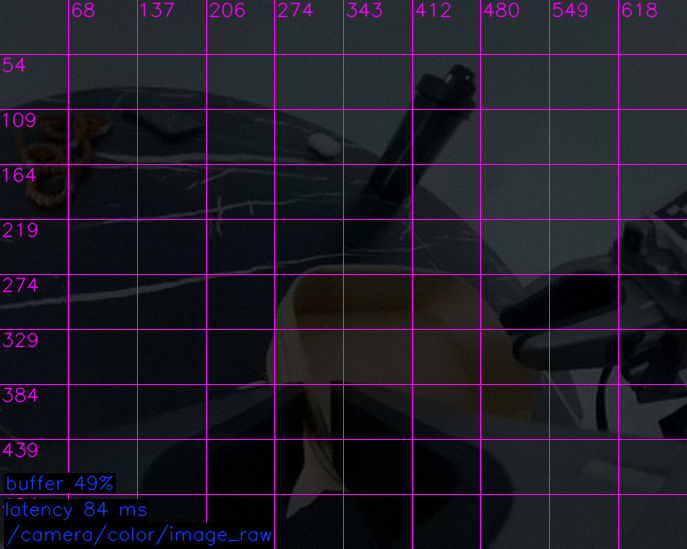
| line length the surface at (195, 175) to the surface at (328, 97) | 58 centimeters |
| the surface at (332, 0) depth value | 54 centimeters |
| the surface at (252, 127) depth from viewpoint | 40 centimeters |
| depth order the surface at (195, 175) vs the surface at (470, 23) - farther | the surface at (470, 23) |
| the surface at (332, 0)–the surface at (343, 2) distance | 3 centimeters |
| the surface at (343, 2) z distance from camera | 54 centimeters |
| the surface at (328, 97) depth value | 68 centimeters |
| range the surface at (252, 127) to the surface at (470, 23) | 58 centimeters |
